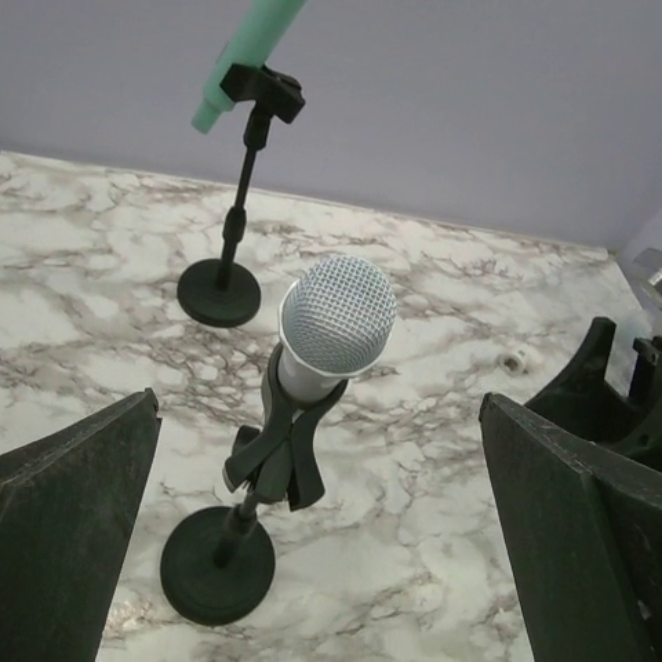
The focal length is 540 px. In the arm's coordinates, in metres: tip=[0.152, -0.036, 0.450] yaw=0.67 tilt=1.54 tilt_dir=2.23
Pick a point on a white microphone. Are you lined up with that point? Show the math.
White microphone: pixel (339, 309)
Going straight down, the gripper lands at: (178, 644)
Gap right in the image ≈ 0.014 m
Gap up in the image ≈ 0.056 m
Image right, in the arm's axes = (cos(yaw), sin(yaw)) = (cos(0.67), sin(0.67)) = (0.784, 0.621)
Image up, in the arm's axes = (-sin(yaw), cos(yaw)) = (-0.621, 0.784)
Move = gap right × image right + gap up × image up = 0.014 × (0.784, 0.621) + 0.056 × (-0.621, 0.784) = (-0.024, 0.053) m
New position = tip + move = (0.152, -0.036) + (-0.024, 0.053) = (0.128, 0.017) m
Distance to move = √((-0.024)² + 0.053²) = 0.058 m
Lined up (within 0.02 m)? 0.058 ≥ 0.02, so no
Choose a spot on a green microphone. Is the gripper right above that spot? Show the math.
Green microphone: pixel (257, 31)
Going straight down, the gripper lands at: (178, 644)
Gap right in the image ≈ -0.040 m (measured parallel to the ground, though from here the point appears right of the landing spot)
Gap up in the image ≈ 0.388 m
Image right, in the arm's axes = (cos(yaw), sin(yaw)) = (cos(0.67), sin(0.67)) = (0.784, 0.621)
Image up, in the arm's axes = (-sin(yaw), cos(yaw)) = (-0.621, 0.784)
Move = gap right × image right + gap up × image up = -0.040 × (0.784, 0.621) + 0.388 × (-0.621, 0.784) = (-0.272, 0.279) m
New position = tip + move = (0.152, -0.036) + (-0.272, 0.279) = (-0.120, 0.243) m
Distance to move = √((-0.272)² + 0.279²) = 0.390 m
Lined up (within 0.02 m)? 0.390 ≥ 0.02, so no
